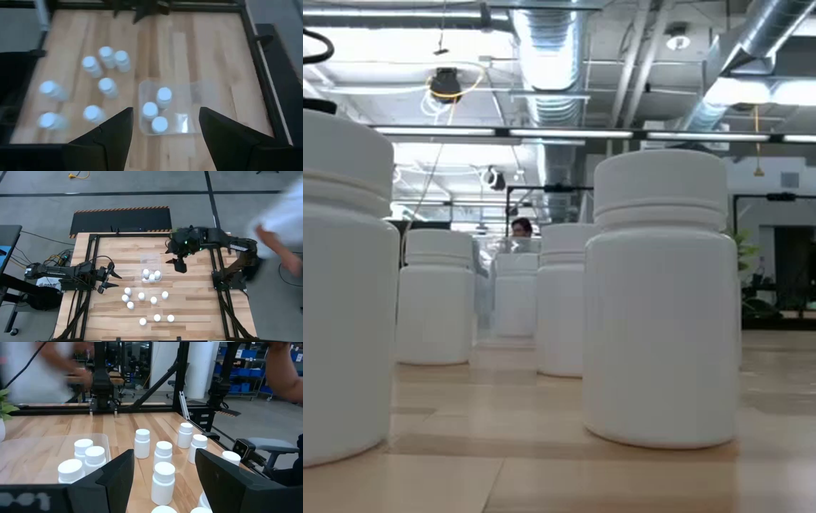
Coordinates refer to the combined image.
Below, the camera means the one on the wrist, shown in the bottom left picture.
### Camera distance of the bottles @ (164, 479)? Use cm. Reply in plain English.
25.3 centimeters.

### Should the gripper go up or down in the onboard camera view so it's aimed squarely at the bottles @ (164, 479)? Reply in plain English.
Looks like down.

